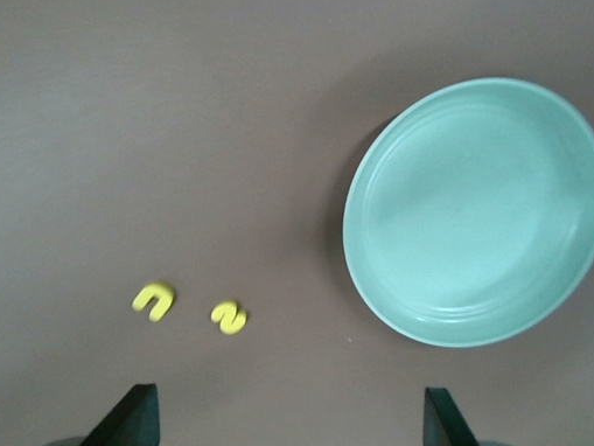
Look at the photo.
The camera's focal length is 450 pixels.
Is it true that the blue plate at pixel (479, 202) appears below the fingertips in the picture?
No
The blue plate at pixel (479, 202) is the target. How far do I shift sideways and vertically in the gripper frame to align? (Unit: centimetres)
12.9 cm right, 6.2 cm up
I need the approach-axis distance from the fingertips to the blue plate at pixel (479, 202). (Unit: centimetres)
Approx. 18.3 cm
